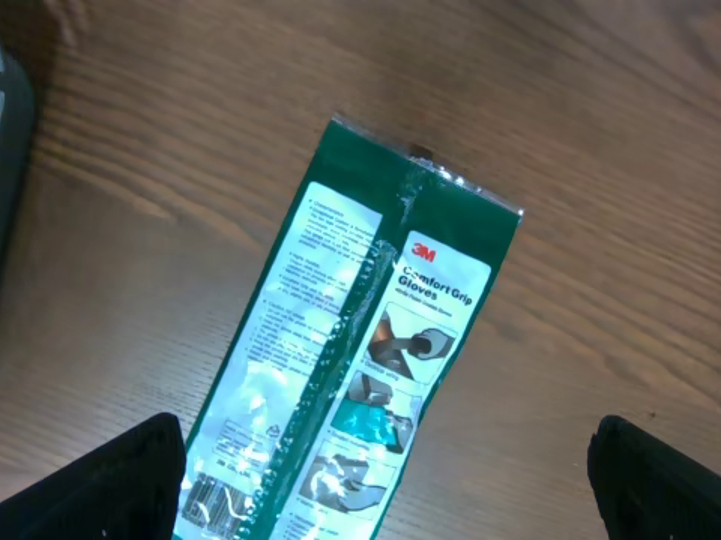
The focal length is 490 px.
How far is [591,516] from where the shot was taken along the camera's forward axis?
332mm

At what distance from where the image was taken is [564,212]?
0.321 meters

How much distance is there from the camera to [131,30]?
30.9 cm

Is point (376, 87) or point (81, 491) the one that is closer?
point (81, 491)

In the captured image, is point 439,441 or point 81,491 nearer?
point 81,491

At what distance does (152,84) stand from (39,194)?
0.098 meters

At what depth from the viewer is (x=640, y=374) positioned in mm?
328

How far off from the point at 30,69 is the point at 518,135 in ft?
1.019

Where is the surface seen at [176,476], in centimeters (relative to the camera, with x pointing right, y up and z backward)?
(-3.8, -4.3, -10.2)

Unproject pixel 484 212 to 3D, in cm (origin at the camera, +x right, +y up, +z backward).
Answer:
(8.1, 3.8, -31.4)

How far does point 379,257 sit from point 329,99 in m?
0.107

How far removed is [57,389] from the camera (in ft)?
1.045

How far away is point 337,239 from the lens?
307 millimetres

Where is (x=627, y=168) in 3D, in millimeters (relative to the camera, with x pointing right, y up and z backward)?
(181, 69, -321)

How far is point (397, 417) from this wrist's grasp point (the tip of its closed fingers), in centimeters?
21.9

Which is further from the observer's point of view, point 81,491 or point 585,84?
point 585,84

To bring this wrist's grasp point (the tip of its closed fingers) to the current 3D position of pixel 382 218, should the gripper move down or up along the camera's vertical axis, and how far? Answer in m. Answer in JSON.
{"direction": "up", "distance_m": 0.066}

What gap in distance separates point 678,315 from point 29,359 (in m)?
0.432

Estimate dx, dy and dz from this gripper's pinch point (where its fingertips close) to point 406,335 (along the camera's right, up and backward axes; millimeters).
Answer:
(25, -7, -210)

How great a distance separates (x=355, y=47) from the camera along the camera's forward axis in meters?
0.313

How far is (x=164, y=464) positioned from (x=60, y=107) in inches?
11.63

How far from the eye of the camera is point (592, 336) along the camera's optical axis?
12.82 inches

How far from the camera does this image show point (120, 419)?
0.321m

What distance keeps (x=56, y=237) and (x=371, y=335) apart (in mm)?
208

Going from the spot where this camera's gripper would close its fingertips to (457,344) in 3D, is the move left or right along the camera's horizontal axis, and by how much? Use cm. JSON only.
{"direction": "right", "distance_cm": 5.9}
